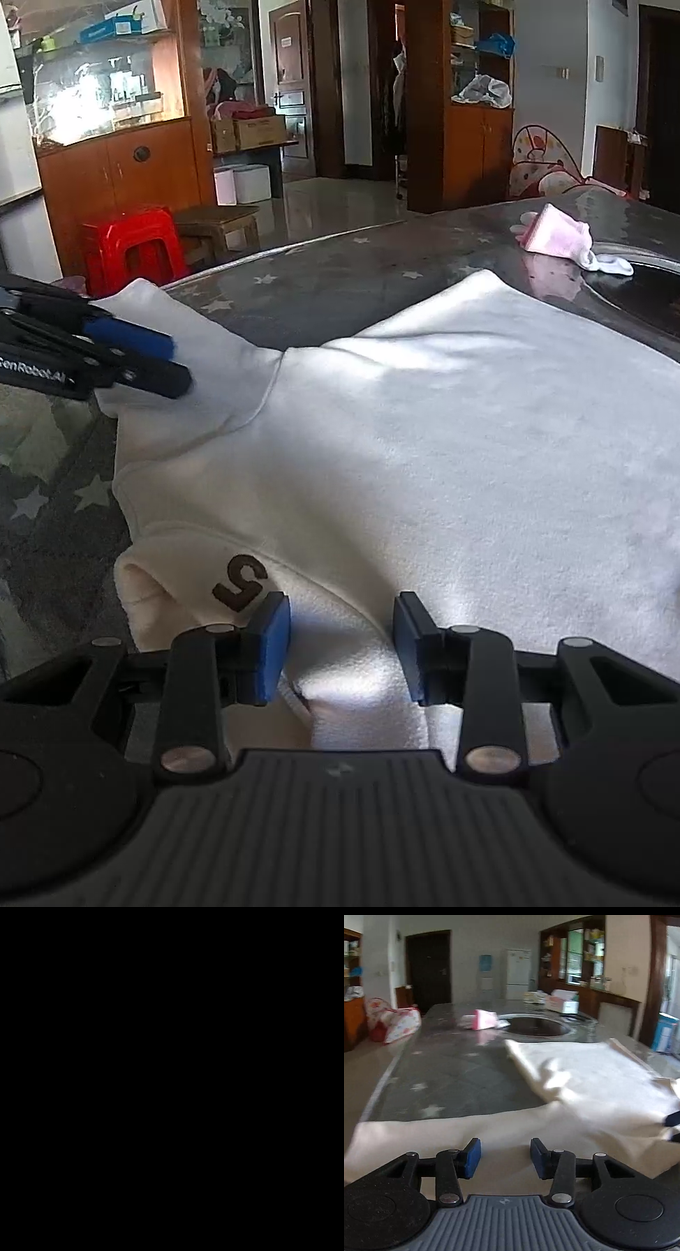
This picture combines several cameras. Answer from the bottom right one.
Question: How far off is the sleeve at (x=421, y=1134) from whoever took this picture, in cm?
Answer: 17.5cm

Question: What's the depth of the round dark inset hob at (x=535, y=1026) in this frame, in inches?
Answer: 21.9in

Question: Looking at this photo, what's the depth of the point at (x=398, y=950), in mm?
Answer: 2758mm

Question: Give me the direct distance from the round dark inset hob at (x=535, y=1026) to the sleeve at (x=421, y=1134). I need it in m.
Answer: 0.471m

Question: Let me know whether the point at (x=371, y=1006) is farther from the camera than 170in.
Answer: nope

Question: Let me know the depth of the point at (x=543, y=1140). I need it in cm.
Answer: 17.8cm

